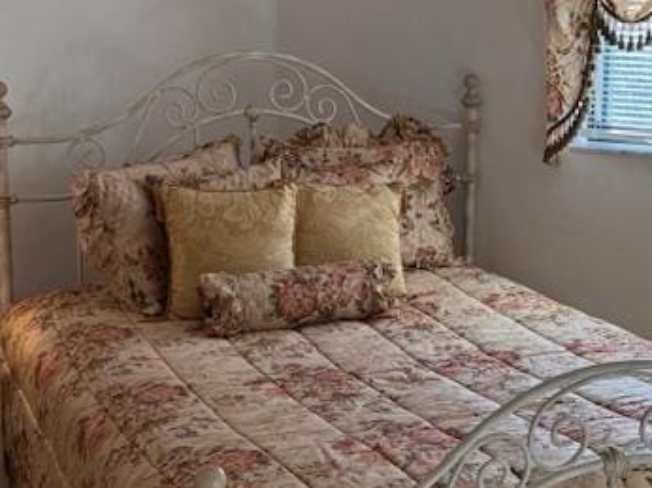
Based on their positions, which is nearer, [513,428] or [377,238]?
[513,428]

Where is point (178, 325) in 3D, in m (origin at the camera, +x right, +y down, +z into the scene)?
(-0.38, 0.21, 3.51)

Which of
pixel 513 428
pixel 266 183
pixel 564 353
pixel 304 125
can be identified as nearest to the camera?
pixel 513 428

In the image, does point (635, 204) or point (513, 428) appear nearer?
point (513, 428)

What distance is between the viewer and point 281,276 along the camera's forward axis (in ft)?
11.4

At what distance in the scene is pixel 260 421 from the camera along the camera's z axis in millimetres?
2714

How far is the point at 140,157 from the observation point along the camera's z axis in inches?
168

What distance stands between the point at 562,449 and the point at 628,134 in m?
1.77

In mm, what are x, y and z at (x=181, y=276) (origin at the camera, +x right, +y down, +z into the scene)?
(-367, 82, 3529)

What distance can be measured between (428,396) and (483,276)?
3.83 ft

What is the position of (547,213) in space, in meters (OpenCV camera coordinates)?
(0.68, -0.09, 4.18)

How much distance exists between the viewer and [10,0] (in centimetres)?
391

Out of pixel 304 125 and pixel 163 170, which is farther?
pixel 304 125

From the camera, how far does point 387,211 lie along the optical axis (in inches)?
147

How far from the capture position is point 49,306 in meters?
3.72

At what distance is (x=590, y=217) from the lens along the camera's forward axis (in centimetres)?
408

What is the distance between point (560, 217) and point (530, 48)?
1.71ft

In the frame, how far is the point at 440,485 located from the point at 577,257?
6.42ft

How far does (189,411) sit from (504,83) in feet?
6.05

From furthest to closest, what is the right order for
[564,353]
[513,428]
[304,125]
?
[304,125] → [564,353] → [513,428]

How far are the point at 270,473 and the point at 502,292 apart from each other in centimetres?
152

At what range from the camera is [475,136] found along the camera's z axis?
4275mm

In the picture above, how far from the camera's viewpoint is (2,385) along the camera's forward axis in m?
3.69
